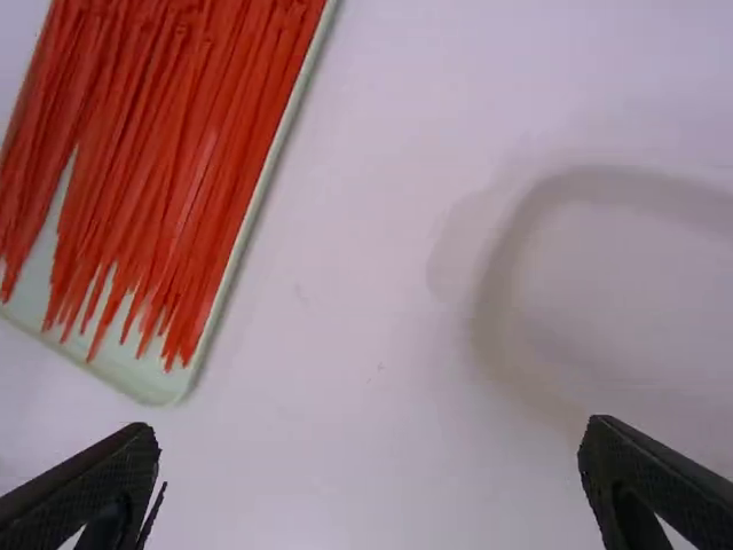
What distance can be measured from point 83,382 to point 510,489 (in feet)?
1.080

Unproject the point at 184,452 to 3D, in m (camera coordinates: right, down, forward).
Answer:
(-0.134, 0.125, 0.325)

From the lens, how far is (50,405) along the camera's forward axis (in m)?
0.366

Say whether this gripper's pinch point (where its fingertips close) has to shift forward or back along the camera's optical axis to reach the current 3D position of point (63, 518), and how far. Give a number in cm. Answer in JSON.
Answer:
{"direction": "back", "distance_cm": 2.8}

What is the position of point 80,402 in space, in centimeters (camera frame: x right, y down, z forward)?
(-23.0, 9.8, 35.7)

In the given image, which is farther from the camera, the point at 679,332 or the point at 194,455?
the point at 194,455

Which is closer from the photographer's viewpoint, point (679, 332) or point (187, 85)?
point (679, 332)

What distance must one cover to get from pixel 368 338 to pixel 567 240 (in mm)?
134

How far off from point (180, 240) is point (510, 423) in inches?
10.16

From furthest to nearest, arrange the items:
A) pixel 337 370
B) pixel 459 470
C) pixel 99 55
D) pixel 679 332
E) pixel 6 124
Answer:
1. pixel 6 124
2. pixel 99 55
3. pixel 337 370
4. pixel 459 470
5. pixel 679 332

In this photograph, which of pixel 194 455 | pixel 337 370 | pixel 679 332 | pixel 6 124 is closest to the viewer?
pixel 679 332

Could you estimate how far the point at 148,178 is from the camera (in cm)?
34.4

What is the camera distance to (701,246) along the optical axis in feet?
0.778

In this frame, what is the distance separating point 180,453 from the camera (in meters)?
0.327

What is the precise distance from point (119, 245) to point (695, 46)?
15.88 inches

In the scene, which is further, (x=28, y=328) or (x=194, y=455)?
(x=28, y=328)

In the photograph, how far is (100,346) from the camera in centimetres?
35.3

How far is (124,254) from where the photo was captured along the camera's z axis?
34.6cm

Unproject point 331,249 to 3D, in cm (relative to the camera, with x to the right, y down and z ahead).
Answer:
(-2.5, -2.1, 30.3)

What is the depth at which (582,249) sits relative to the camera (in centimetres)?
25.5

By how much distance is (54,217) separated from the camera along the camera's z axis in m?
0.376

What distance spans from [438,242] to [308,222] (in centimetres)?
9.0

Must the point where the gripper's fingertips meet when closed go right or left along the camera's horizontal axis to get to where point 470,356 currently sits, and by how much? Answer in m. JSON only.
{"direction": "right", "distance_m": 0.061}

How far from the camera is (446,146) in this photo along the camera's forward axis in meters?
0.285

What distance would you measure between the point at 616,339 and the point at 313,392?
18.7cm

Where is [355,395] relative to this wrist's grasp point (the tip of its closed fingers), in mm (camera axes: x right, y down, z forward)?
(-9, 40, 196)

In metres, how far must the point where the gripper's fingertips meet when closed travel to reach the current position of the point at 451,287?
0.192
